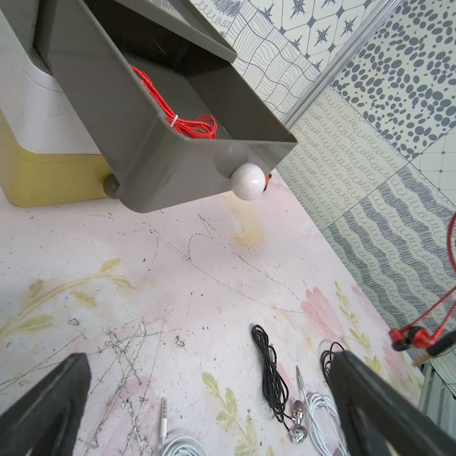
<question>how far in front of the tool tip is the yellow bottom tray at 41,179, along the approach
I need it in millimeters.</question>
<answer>181mm</answer>
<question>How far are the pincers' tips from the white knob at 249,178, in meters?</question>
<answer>0.138m</answer>
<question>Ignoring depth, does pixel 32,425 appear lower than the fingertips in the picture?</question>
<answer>Yes</answer>
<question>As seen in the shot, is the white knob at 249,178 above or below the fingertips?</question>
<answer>Above</answer>
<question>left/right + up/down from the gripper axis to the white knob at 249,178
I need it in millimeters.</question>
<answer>31mm to the right / 26mm up</answer>
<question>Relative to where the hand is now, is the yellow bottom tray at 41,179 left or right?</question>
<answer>Left</answer>
